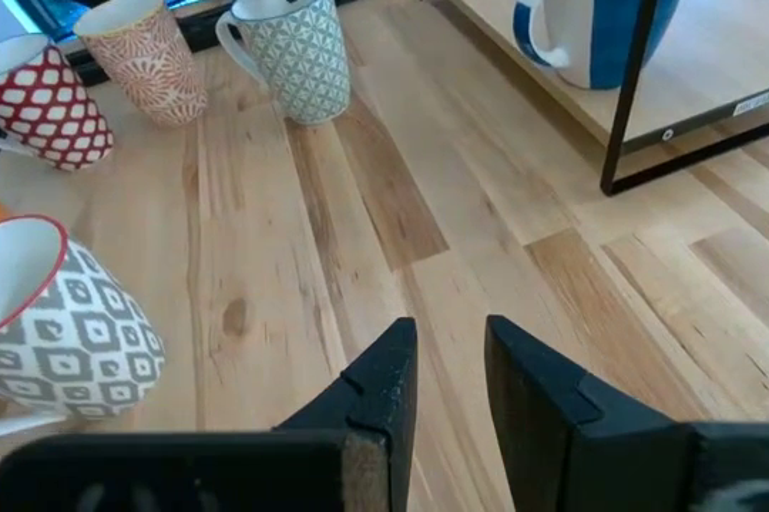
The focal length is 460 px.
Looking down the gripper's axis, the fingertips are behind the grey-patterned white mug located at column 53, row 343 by 0.094 m.
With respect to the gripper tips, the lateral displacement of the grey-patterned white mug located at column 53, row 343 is 0.181 m left.
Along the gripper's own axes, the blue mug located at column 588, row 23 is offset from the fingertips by 0.098 m right, 0.091 m up and 0.216 m forward.
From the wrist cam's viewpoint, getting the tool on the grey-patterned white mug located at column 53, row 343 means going down.
